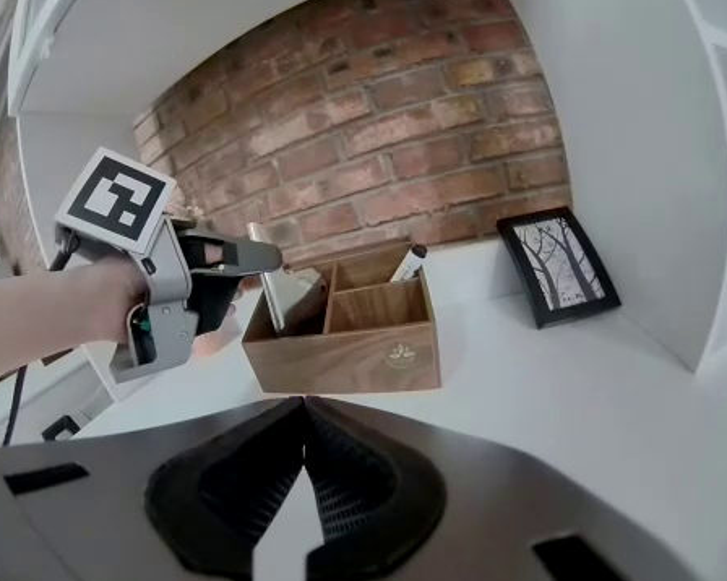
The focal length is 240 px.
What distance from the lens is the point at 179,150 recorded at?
0.385 m

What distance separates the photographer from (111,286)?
0.360 feet

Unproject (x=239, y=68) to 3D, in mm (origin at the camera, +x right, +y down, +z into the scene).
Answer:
(-209, -420, 317)

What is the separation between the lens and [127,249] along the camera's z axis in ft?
0.338

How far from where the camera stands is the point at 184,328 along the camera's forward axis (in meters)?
0.150

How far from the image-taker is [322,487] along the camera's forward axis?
0.089 meters

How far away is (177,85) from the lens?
32.4cm

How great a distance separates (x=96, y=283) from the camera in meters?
0.101

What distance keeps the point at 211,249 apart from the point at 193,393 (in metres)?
0.240

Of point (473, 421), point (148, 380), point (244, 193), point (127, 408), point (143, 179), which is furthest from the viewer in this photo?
point (244, 193)

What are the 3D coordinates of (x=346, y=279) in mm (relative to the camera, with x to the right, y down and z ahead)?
(-20, -13, 300)

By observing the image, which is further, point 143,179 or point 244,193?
point 244,193

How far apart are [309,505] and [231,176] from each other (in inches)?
20.22

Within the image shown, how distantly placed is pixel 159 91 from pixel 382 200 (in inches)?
18.60

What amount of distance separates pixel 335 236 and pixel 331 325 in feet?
0.773

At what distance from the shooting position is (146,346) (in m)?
0.130

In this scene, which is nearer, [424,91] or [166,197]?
[166,197]

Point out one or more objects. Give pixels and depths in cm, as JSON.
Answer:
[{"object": "wooden container", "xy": [352, 338], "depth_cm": 21.4}]
